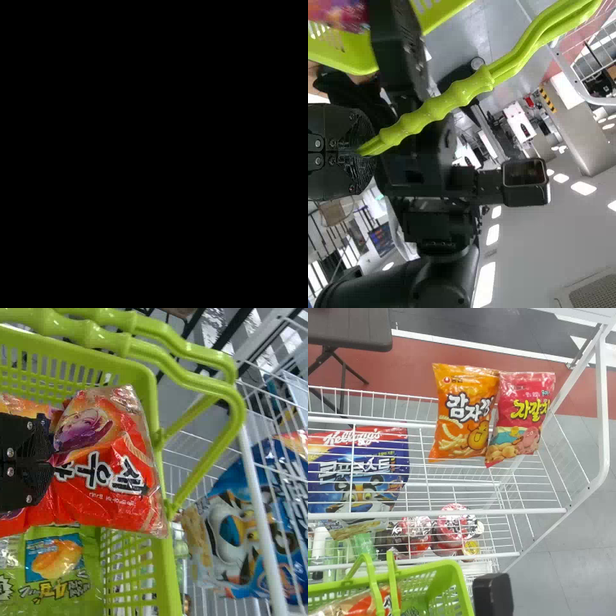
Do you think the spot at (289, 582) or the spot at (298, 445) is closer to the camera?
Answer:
The spot at (289, 582) is the nearer one.
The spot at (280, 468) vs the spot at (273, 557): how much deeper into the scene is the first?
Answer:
The gap is 18.0 centimeters.
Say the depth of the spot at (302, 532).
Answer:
Estimated at 38.5 centimeters.
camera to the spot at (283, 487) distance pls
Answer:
Around 42.3 centimeters.
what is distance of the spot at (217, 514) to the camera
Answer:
Depth: 48.3 centimeters.
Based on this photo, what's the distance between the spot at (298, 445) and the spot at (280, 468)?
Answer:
Close to 5.8 centimeters.
